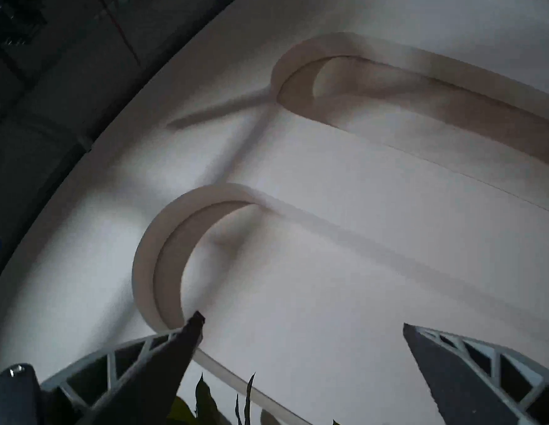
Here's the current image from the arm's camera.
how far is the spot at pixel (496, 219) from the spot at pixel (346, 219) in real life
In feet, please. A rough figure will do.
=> 2
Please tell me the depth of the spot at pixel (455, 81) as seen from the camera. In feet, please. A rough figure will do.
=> 6
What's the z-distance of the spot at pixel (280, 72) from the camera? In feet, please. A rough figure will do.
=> 6
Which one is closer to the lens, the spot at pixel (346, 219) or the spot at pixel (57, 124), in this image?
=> spot at pixel (346, 219)
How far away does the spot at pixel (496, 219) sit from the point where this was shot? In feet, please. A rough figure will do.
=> 4
